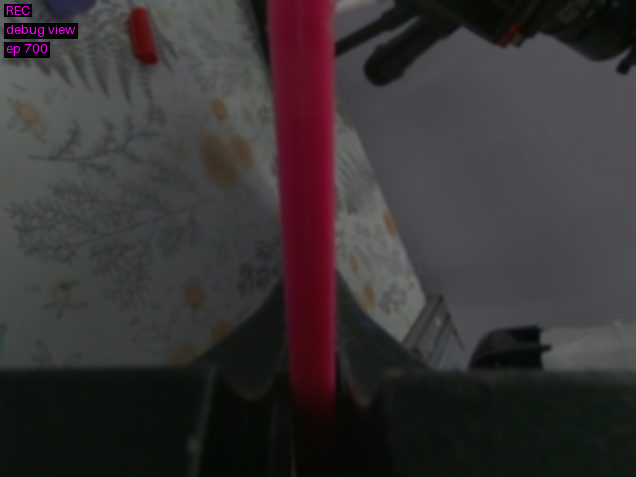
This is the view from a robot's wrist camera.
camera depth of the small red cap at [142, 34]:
14 inches
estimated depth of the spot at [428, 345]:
26 inches
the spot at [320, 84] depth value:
2 inches
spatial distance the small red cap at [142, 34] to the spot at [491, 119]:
20 inches
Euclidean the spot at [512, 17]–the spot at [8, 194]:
13 inches
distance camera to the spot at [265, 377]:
3 inches
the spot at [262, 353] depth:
3 inches
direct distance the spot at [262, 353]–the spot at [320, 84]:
2 inches
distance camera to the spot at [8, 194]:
9 inches
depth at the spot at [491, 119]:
28 inches
